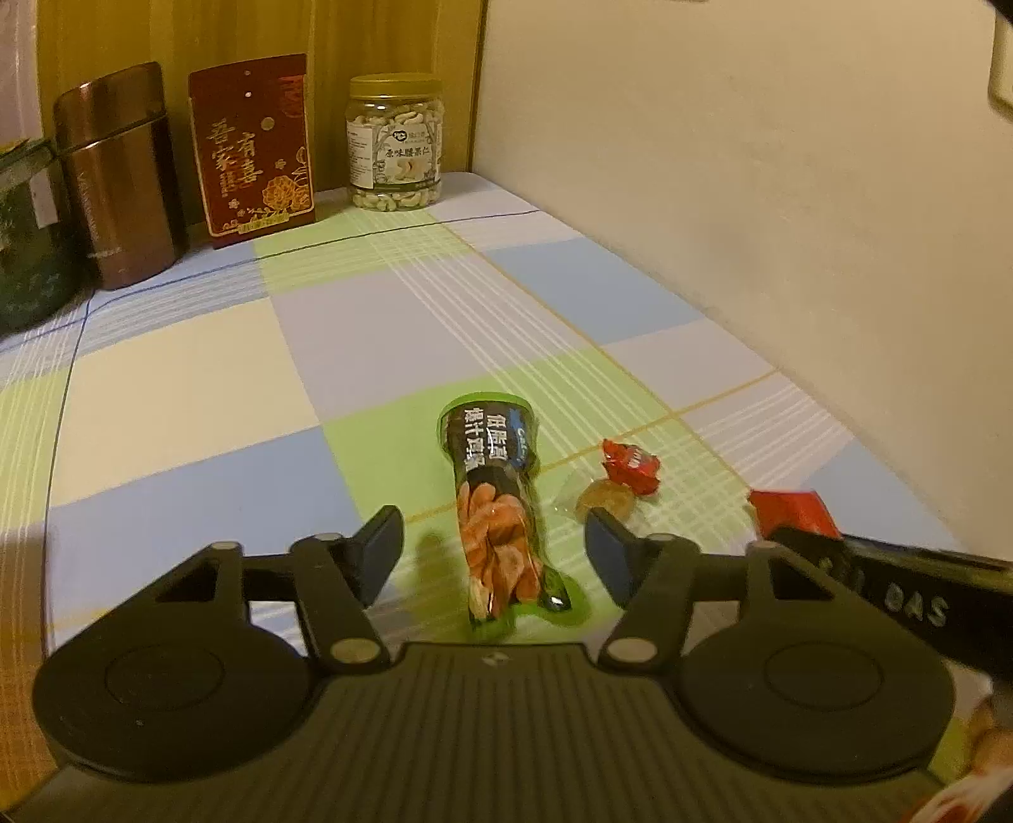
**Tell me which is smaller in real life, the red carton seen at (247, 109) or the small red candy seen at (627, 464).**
small red candy

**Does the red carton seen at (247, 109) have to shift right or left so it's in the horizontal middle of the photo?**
right

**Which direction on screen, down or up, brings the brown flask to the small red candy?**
down

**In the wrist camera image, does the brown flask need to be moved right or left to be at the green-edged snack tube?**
right

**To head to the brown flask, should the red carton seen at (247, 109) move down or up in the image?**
down

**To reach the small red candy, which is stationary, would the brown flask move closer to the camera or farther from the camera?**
closer

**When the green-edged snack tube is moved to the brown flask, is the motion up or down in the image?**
up

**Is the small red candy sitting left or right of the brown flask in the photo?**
right

